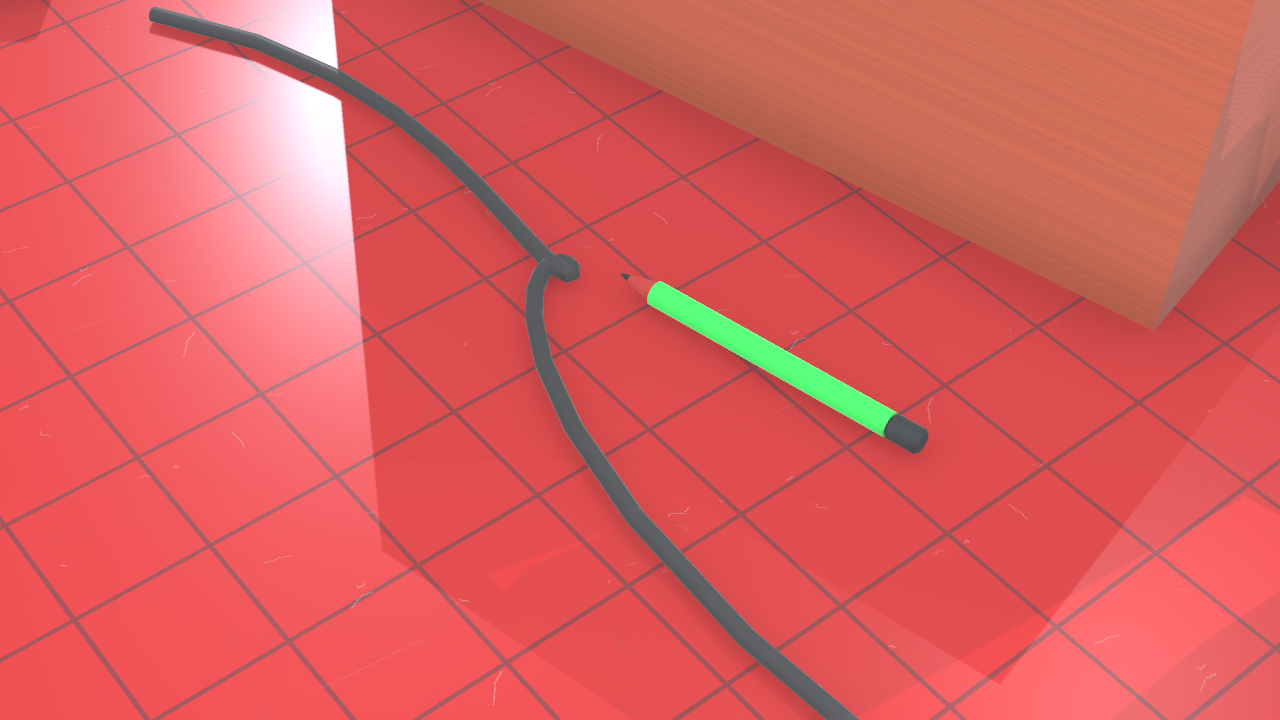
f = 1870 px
Do you think the surface at (594, 328) or the surface at (499, 643) is closer to the camera?
The surface at (499, 643) is in front.
How far from the camera would you say the pen at (782, 364) is? A rough figure will do.
Estimated at 62 cm.
the depth at the surface at (1079, 105)? A rough figure will do.
Roughly 62 cm.
Depth of the surface at (1265, 42) from the viewer? A rough figure will do.
I'd say 59 cm.
depth from camera for the surface at (1125, 84)
A rough figure will do.
Maybe 60 cm.
